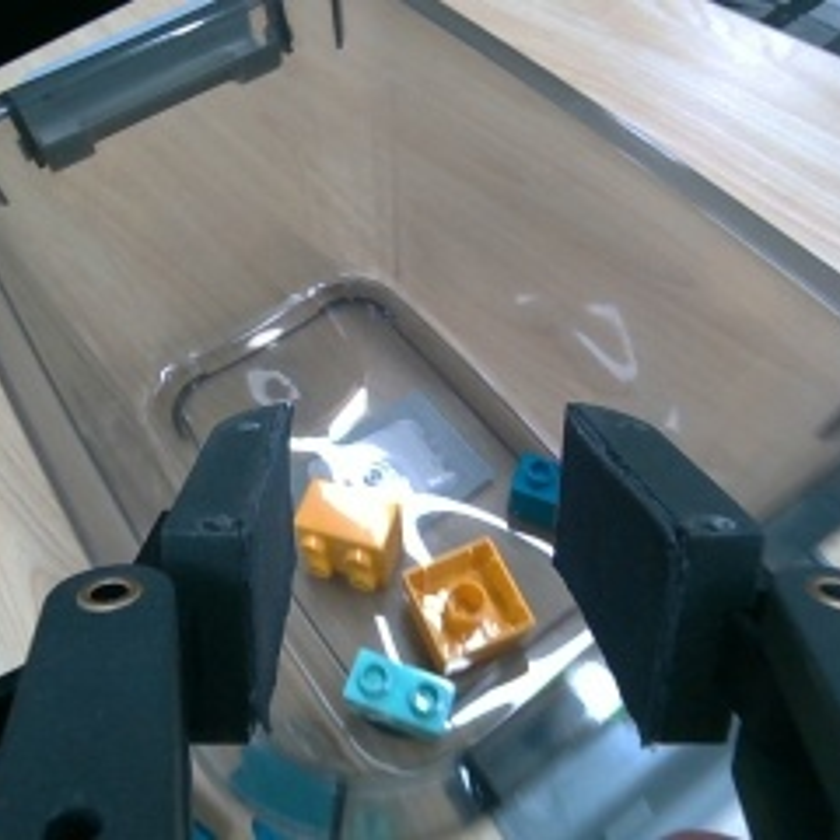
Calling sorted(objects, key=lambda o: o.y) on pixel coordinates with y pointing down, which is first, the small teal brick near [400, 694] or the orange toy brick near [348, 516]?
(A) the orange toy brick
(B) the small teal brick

(A) the orange toy brick

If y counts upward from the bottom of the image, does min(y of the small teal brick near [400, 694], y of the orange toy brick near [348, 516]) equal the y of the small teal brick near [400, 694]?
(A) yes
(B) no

(A) yes

